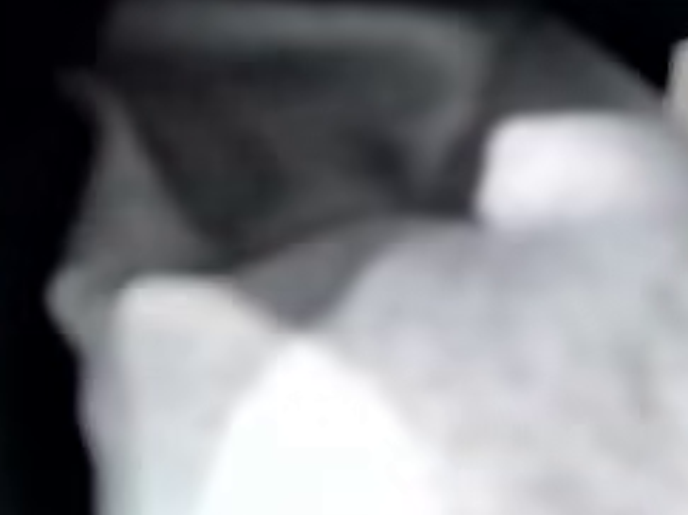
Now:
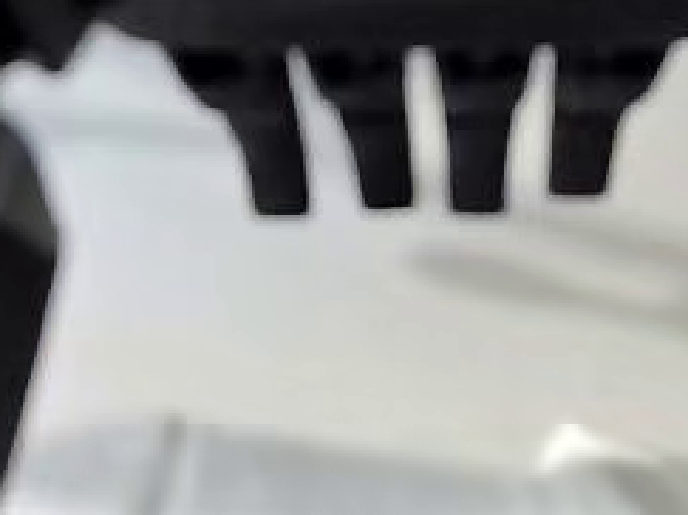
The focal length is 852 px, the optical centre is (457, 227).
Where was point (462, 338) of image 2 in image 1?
hidden
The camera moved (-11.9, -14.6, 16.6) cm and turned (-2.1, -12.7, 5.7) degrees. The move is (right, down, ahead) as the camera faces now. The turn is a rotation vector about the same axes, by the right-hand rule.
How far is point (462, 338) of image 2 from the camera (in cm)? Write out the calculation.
In image 1: hidden, so can't triangulate
Estimated depth ~ 55.1 cm
